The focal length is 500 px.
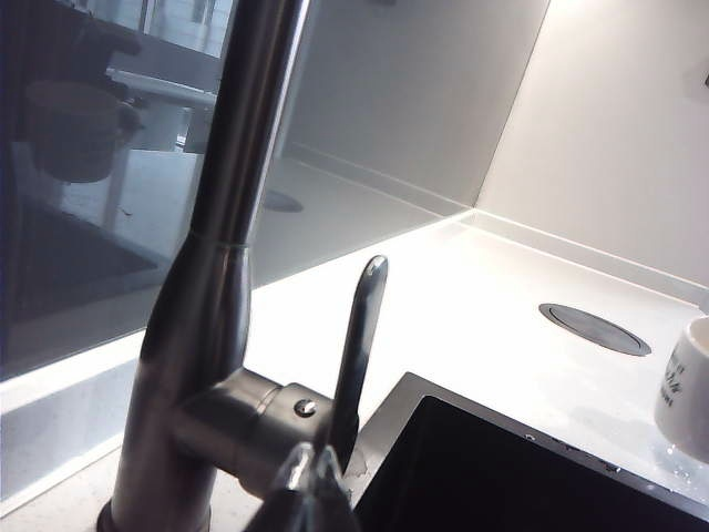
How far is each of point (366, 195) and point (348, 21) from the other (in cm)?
21.4

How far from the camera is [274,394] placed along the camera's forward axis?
19.2cm

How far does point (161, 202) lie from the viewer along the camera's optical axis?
27.0cm

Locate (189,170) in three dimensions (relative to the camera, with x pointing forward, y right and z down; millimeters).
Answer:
(282, -97, -54)

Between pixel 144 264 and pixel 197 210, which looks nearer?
pixel 197 210

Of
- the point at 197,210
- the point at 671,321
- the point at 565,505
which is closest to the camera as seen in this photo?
the point at 197,210

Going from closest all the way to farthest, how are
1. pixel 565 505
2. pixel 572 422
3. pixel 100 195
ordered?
pixel 100 195
pixel 565 505
pixel 572 422

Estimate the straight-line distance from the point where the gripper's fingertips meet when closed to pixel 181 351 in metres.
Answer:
0.111

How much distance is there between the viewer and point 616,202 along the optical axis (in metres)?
1.210

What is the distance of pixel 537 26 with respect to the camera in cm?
118.5

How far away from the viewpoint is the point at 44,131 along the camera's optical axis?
198 mm

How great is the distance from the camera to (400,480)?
408 mm

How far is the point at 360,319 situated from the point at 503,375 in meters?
0.389

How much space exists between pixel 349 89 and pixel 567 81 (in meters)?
0.942

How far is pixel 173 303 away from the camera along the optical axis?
0.188 metres

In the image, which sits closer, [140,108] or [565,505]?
[140,108]

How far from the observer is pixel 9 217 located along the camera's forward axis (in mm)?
196

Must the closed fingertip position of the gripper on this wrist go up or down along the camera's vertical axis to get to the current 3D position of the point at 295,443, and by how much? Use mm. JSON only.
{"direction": "down", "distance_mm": 25}

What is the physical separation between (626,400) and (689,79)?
0.902 metres

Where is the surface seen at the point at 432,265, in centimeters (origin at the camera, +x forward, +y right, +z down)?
(88.4, 12.1, -0.3)

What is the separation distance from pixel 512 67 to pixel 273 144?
3.472 ft

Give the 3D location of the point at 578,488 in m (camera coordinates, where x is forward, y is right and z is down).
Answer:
(0.392, 0.166, 0.171)

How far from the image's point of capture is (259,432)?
0.604 feet

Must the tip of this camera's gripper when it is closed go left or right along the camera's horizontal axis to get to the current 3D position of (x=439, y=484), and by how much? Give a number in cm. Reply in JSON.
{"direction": "right", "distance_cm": 7.2}

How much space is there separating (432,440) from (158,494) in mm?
264

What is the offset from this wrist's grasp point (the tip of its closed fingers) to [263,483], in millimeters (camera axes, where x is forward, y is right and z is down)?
(90, -28, 41)

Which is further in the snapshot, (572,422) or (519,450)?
(572,422)
